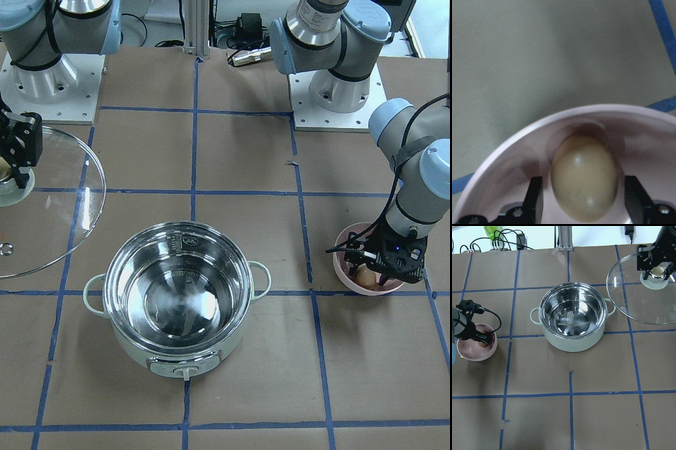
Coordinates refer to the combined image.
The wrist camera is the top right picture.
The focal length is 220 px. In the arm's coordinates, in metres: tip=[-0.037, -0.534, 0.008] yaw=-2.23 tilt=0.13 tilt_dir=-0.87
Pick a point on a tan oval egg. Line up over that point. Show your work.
Tan oval egg: at (584, 180)
Going straight down, the gripper lands at: (582, 189)
Gap right in the picture ≈ -0.001 m
Gap up in the picture ≈ 0.013 m
Picture right, in the arm's axes = (cos(yaw), sin(yaw)) = (cos(-2.23), sin(-2.23)) = (-0.612, -0.790)
Picture up, in the arm's axes = (-sin(yaw), cos(yaw)) = (0.790, -0.612)
Move = gap right × picture right + gap up × picture up = -0.001 × (-0.612, -0.790) + 0.013 × (0.790, -0.612) = (0.011, -0.007) m
Goal = tip + move = (-0.037, -0.534) + (0.011, -0.007) = (-0.026, -0.541) m
Length of the move = √(0.011² + (-0.007)²) = 0.013 m
Already lined up (within 0.02 m)? 0.013 < 0.02, so yes
